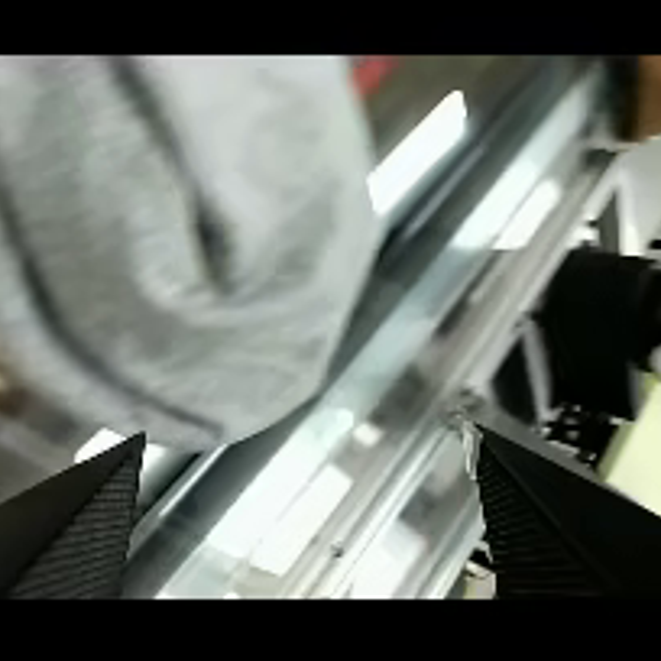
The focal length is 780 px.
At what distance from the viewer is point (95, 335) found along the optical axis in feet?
1.074

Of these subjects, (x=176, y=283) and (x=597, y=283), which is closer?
(x=176, y=283)

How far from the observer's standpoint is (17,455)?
0.308 metres

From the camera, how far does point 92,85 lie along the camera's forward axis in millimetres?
303

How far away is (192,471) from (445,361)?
0.773 ft

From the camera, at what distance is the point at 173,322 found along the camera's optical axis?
1.186 feet

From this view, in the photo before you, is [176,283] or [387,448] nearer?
[176,283]

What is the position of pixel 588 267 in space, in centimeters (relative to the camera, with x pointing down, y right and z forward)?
(-5.1, 20.8, 63.7)

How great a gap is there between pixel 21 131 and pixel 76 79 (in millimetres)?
32

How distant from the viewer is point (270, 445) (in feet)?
1.400

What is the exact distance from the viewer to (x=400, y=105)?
1.581 ft

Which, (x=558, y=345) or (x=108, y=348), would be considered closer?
(x=108, y=348)

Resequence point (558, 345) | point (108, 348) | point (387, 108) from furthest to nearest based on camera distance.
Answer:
point (558, 345)
point (387, 108)
point (108, 348)

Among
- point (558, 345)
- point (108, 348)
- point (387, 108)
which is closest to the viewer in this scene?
point (108, 348)

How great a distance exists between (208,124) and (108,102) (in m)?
0.056

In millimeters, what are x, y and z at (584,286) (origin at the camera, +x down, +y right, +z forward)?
(-35, 202, 628)

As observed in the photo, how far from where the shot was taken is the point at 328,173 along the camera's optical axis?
17.00 inches

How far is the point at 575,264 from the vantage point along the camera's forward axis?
2.119 feet

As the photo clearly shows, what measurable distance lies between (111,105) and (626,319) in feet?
1.433

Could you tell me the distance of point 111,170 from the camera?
1.040ft

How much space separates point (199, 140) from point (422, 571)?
39.2 cm

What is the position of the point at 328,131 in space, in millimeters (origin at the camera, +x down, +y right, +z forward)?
(-108, -1, 424)

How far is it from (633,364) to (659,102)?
28.0 centimetres
